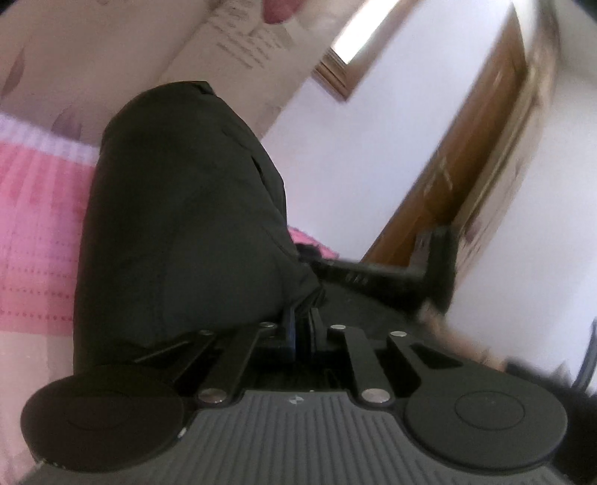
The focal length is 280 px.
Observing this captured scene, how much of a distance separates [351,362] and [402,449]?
0.035 meters

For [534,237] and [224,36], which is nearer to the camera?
[224,36]

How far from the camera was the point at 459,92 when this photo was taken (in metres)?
0.730

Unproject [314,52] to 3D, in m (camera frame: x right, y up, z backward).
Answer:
(0.033, 0.369, -0.430)

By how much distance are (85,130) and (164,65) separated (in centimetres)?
15.9

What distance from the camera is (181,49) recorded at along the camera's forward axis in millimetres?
319

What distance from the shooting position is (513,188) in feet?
3.632

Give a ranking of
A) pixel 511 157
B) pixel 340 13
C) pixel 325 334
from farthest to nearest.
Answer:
pixel 511 157, pixel 340 13, pixel 325 334

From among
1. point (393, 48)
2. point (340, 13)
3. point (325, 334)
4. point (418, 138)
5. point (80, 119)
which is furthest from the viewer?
point (418, 138)

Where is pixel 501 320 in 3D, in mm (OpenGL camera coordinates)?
(1063, -368, -1136)

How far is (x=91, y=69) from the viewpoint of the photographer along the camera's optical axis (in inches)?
10.10

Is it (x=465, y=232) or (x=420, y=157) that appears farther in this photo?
(x=465, y=232)

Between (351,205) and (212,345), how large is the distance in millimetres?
715

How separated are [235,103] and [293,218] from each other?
32.7 centimetres

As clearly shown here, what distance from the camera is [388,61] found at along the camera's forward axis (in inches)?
21.12

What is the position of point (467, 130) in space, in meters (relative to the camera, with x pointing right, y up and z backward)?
(0.673, 0.468, -0.881)

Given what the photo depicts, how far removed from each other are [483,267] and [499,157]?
575 millimetres

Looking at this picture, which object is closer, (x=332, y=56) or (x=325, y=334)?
(x=325, y=334)

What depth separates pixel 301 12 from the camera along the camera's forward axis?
0.343 meters

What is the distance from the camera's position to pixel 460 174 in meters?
1.023

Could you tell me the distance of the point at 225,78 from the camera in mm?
364

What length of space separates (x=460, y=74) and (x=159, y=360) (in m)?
1.056

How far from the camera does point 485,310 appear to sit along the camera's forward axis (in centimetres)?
119.4
